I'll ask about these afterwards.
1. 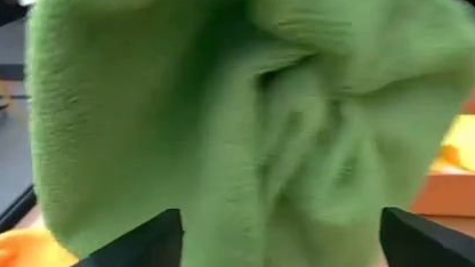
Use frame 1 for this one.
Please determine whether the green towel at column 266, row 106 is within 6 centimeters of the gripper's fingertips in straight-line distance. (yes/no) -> yes
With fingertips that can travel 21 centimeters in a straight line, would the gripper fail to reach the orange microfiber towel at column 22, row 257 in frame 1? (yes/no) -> yes
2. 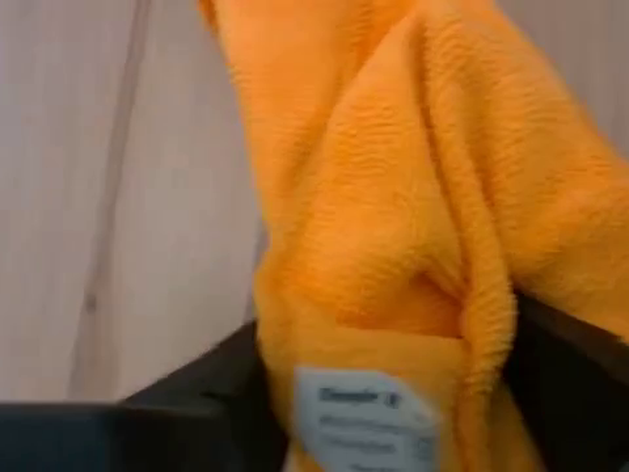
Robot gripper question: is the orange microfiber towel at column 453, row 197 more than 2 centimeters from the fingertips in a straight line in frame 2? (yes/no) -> yes
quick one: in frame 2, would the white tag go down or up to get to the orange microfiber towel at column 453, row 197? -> up
